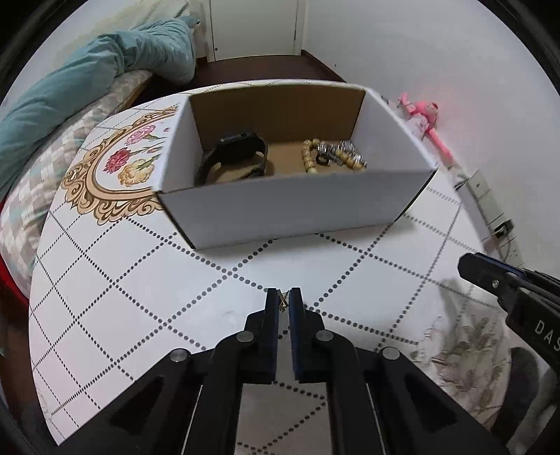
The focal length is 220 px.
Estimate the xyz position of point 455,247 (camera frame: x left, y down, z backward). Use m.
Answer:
(-0.178, 0.010, -0.167)

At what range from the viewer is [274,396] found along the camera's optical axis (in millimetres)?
112

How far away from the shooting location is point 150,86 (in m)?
0.713

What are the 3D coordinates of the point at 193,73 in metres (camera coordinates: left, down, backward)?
(0.558, -1.042, -0.978)

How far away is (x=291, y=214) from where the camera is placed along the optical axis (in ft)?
0.444

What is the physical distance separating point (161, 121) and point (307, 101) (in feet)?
0.684

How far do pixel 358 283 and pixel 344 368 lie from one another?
10.0cm

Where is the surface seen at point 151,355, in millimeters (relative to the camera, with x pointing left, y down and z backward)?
(93, 84, -116)

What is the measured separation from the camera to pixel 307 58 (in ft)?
4.983

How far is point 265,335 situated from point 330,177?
0.269ft

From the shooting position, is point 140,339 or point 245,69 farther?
point 245,69

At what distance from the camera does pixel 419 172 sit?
0.113 m

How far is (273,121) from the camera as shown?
18.7 centimetres

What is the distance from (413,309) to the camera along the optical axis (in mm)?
140

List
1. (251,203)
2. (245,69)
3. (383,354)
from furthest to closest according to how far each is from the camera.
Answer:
(245,69), (251,203), (383,354)

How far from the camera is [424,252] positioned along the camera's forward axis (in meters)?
0.163

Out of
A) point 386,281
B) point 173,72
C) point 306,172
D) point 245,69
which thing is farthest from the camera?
point 245,69

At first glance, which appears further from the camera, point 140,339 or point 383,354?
point 140,339

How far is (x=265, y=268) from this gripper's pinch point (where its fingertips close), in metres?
0.027

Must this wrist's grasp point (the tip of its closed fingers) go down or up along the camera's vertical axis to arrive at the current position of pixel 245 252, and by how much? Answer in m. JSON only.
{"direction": "up", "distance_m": 0.024}

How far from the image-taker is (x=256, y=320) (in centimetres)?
9.0

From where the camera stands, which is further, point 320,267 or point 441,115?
point 441,115

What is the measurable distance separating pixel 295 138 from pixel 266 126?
3.6 centimetres

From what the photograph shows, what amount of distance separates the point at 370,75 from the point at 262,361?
130.3 centimetres

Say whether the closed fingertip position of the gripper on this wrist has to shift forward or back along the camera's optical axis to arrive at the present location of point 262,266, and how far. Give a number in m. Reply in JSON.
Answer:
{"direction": "forward", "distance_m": 0.022}

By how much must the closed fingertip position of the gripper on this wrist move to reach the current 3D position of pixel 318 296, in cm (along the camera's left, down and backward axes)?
(-2.6, 0.6, -1.4)

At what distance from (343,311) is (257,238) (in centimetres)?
8.1
